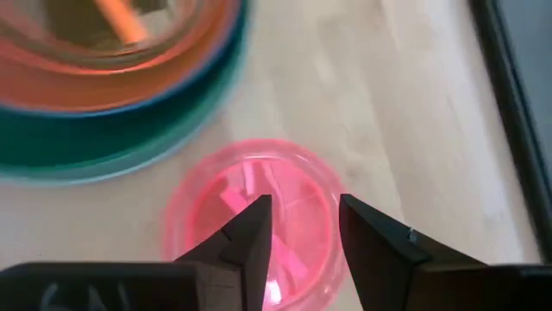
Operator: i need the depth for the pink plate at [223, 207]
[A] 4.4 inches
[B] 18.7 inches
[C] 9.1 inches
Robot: [C] 9.1 inches
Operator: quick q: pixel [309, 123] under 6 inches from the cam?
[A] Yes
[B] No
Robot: [B] No
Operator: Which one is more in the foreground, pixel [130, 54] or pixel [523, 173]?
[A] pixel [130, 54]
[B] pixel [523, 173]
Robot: [A] pixel [130, 54]
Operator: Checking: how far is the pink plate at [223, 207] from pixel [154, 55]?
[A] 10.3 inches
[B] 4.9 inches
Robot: [B] 4.9 inches
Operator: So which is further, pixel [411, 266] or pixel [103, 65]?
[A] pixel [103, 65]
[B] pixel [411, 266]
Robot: [A] pixel [103, 65]
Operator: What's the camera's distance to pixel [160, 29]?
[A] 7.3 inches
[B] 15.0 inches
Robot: [A] 7.3 inches
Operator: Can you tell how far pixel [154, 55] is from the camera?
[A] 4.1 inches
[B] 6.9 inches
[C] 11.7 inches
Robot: [B] 6.9 inches
